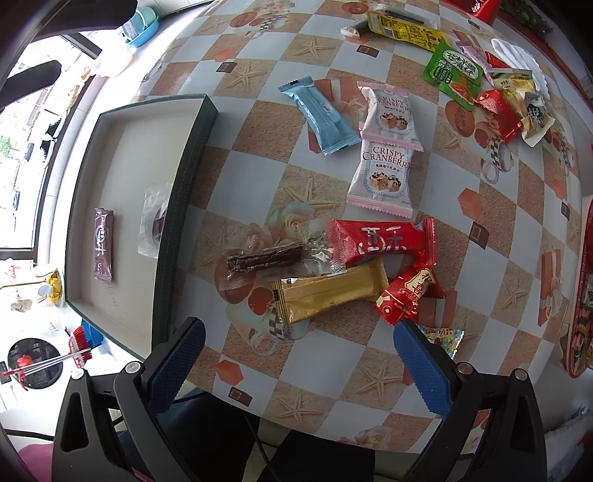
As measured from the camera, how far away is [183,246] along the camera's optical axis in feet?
0.703

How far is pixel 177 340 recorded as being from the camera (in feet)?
0.263

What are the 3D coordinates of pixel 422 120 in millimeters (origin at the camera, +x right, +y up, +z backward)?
(127, 136, -181)

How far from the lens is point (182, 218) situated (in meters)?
0.209

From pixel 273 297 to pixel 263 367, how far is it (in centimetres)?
7.4

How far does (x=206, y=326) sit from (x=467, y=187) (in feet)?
0.984

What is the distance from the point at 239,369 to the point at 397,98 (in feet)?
1.022

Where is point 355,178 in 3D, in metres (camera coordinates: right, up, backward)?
(0.047, 0.063, -0.180)

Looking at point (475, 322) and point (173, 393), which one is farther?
point (475, 322)

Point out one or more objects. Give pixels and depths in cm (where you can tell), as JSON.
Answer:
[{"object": "clear wrapper", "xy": [265, 261]}, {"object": "checkered tablecloth", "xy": [322, 375], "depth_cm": 19.6}, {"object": "shallow box", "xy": [122, 178], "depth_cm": 21.9}]

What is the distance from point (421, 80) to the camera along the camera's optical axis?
0.587 ft

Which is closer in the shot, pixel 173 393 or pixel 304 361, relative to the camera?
pixel 173 393

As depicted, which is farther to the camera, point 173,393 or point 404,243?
point 404,243

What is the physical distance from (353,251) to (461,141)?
0.573ft

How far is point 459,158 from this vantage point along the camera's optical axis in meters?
0.177

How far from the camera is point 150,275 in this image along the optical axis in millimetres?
215

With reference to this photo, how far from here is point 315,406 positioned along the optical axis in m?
0.197

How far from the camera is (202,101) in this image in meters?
0.175
